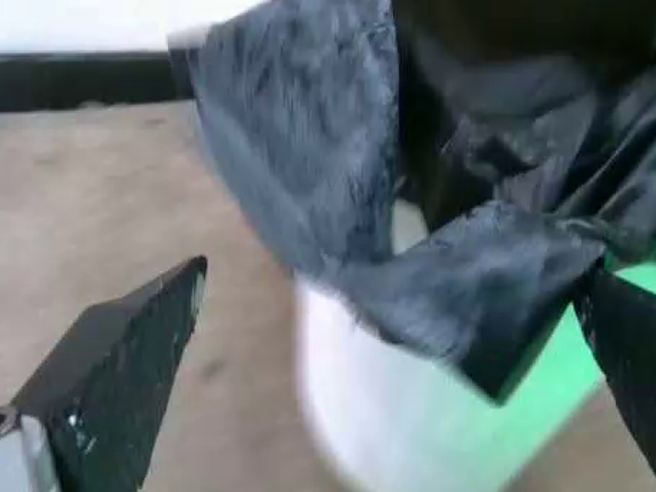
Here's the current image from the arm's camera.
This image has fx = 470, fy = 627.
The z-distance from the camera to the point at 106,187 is 509 mm.
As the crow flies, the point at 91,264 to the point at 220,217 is 131 mm.
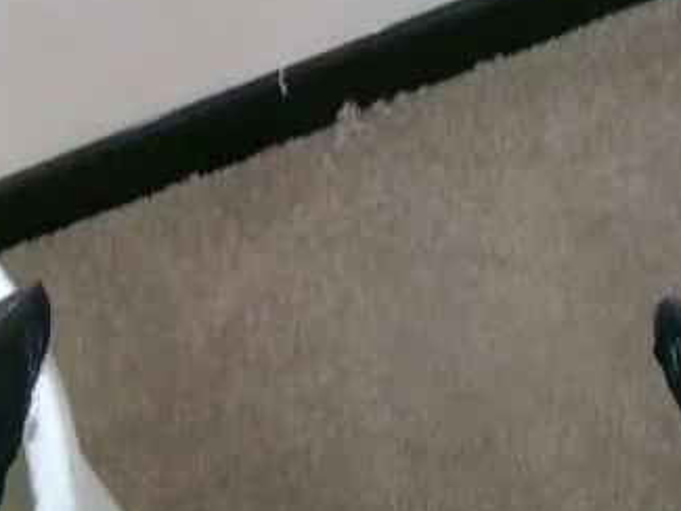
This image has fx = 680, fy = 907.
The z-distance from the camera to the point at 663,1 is 573 mm.
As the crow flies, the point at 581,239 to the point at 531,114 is 93 mm.
